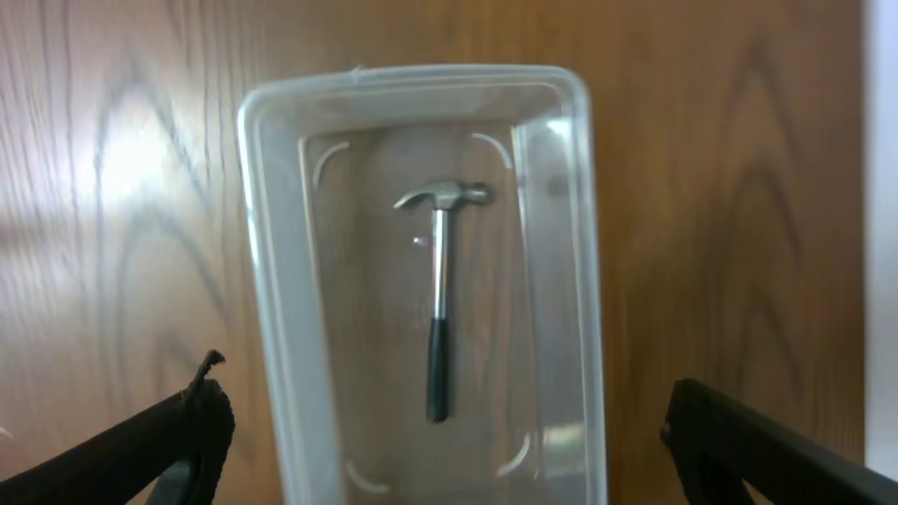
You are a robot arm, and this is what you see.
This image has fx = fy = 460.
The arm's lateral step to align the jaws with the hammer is 0.3 centimeters to the right.
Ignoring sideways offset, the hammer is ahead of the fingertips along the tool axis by 26.1 centimeters.
